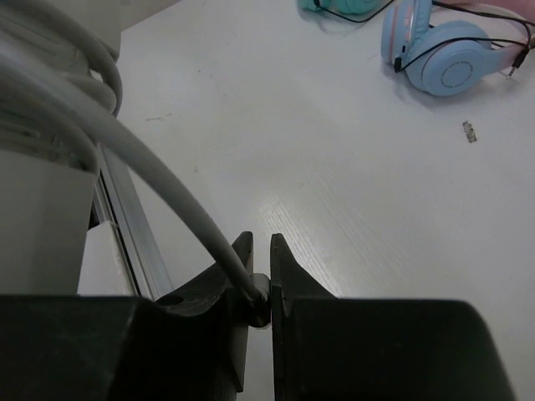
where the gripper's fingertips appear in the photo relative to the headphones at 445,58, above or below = Below
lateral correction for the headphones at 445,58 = Right
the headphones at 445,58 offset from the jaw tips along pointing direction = 27 cm
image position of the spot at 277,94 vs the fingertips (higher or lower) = Higher
